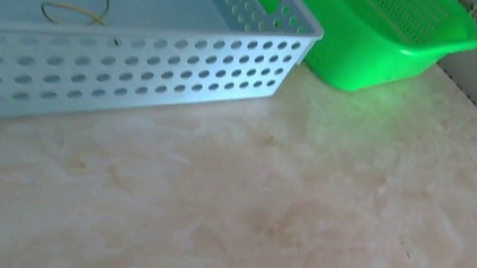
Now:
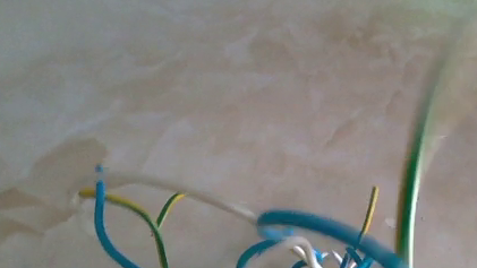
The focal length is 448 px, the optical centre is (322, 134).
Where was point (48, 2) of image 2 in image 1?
[49, 191]
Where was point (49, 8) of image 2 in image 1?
[49, 196]
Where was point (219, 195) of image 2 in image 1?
out of view
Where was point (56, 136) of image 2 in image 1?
out of view
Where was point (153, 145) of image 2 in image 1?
out of view
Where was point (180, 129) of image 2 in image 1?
out of view
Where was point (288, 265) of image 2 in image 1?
out of view
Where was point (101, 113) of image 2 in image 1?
out of view
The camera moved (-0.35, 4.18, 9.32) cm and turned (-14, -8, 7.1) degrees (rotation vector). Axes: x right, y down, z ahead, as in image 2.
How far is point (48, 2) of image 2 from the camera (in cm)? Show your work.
Match in image 1: (49, 191)
Lens distortion: small
With the camera's turn undone = (49, 191) rotated by (14, 8, -7.1) degrees = (132, 108)
Disparity in y = 108 - 2 = 106 px
Pixels from centre = 108 - 134 = -26 px
Depth = (focal length * move down - pixels from centre * move ahead) / disparity = (448 * 4.18 - (-26) * 9.32) / 106 = (1872.64 - (-242.32)) / 106 = 2114.96 / 106 = 20.0 cm
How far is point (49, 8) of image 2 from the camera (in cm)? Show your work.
Match in image 1: (49, 196)
Lens distortion: small
With the camera's turn undone = (49, 196) rotated by (14, 8, -7.1) degrees = (133, 113)
Disparity in y = 113 - 8 = 105 px
Pixels from centre = 113 - 134 = -21 px
Depth = (focal length * move down - pixels from centre * move ahead) / disparity = (448 * 4.18 - (-21) * 9.32) / 105 = (1872.64 - (-195.72)) / 105 = 2068.36 / 105 = 19.7 cm
